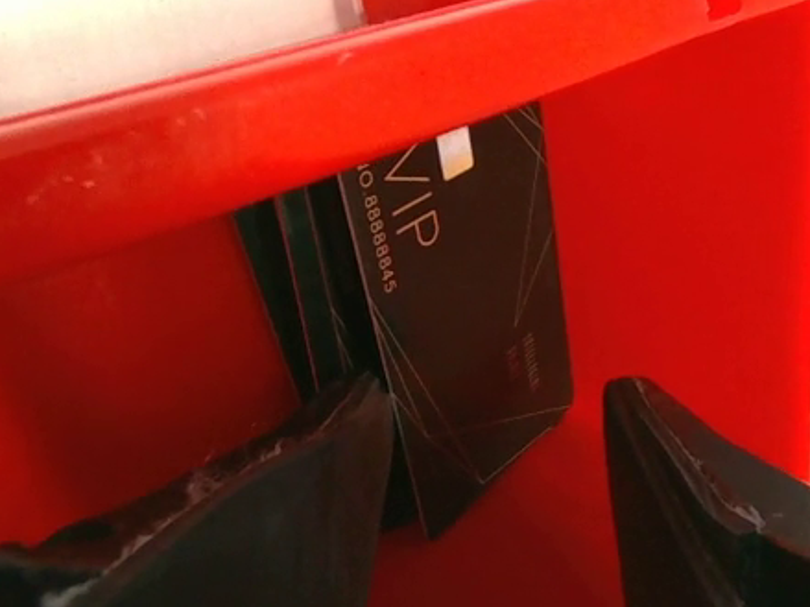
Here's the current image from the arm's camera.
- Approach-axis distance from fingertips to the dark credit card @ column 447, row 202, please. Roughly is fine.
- To be level with the dark credit card @ column 447, row 202, the gripper must still advance 21 millimetres.
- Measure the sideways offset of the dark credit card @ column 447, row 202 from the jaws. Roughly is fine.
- The lateral offset of the dark credit card @ column 447, row 202 from the gripper fingertips is 8 millimetres left.
